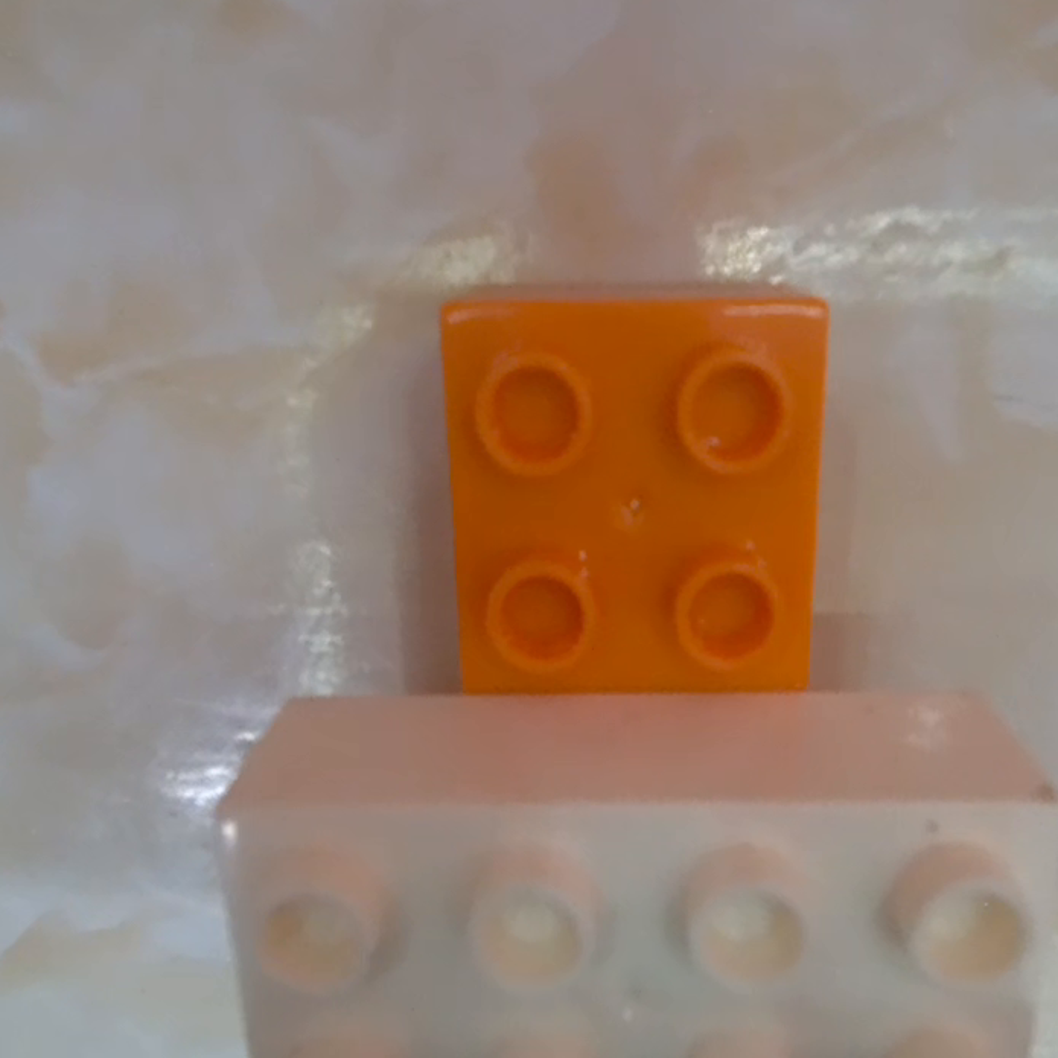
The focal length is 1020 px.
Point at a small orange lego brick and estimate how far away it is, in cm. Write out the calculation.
Pixel: (638, 414)
Opposite edges: (452, 492), (816, 492)
Size in pixels = 816 - 452 = 364 px
Physical size ≈ 3.0 cm
Distance from the camera = focal length · physical size / size in pixels = 1020 · 3.0 / 364 = 8.4 cm
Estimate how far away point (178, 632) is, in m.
0.112
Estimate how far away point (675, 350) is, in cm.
8.2
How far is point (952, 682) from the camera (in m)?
0.114
